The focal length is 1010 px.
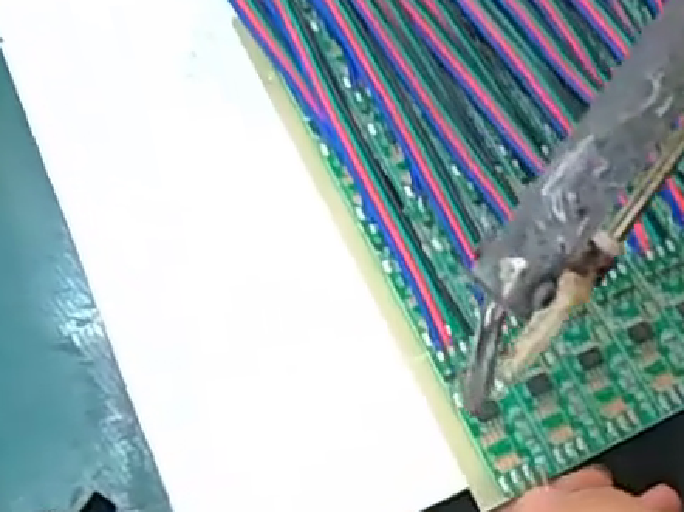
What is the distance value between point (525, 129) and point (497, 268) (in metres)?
0.077

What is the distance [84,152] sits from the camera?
0.778 feet

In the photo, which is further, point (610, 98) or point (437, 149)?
point (437, 149)

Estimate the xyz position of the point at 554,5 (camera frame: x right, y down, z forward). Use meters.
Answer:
(0.052, -0.061, 0.238)

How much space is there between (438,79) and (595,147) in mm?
84

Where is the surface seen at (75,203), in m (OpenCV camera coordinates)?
(-0.061, -0.012, 0.232)

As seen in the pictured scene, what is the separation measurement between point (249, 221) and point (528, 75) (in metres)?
0.074

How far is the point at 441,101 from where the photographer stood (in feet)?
0.765

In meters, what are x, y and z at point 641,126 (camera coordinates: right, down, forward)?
(0.047, -0.020, 0.155)

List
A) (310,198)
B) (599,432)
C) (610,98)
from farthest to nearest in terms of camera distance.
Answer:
(310,198)
(599,432)
(610,98)

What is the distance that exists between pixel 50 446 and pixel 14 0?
110mm

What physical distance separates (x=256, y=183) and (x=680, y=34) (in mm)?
106

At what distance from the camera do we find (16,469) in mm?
245

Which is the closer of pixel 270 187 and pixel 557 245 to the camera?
pixel 557 245

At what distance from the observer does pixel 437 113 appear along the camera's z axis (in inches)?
9.17

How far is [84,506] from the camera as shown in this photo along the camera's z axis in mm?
238

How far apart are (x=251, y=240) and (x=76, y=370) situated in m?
0.062

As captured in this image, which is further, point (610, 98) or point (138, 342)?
point (138, 342)

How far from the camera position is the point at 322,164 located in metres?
0.230

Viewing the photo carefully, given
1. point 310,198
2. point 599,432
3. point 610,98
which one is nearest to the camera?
point 610,98

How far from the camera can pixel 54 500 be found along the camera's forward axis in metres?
0.239

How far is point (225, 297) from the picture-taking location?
0.727ft

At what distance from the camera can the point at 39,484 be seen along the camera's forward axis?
24.2cm
